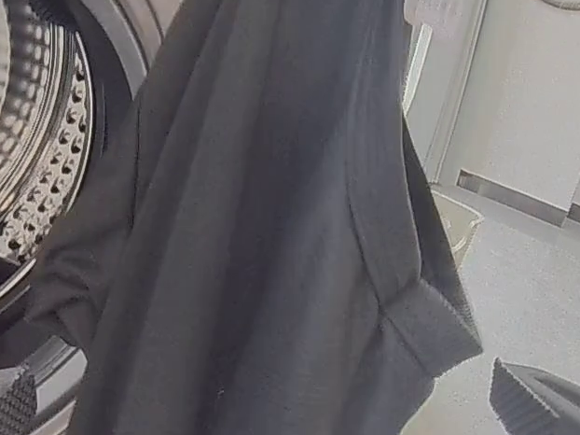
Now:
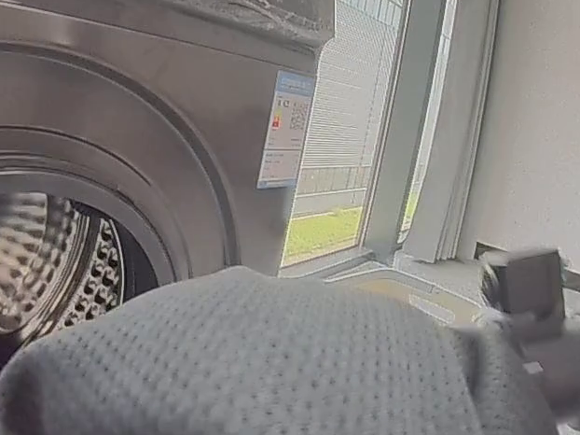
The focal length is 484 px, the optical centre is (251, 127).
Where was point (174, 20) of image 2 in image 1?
out of view
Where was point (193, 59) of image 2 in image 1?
out of view
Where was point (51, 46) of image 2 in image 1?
out of view
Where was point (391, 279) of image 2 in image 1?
hidden
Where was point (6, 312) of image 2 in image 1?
out of view
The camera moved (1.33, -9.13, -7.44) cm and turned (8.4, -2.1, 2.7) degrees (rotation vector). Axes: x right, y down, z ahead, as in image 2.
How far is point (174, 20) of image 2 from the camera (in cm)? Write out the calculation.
Match in image 1: out of view, so can't triangulate
Depth by eye ≈ 33.0 cm
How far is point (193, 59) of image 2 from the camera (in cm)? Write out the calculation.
Match in image 1: out of view, so can't triangulate
Depth by eye ≈ 35.4 cm
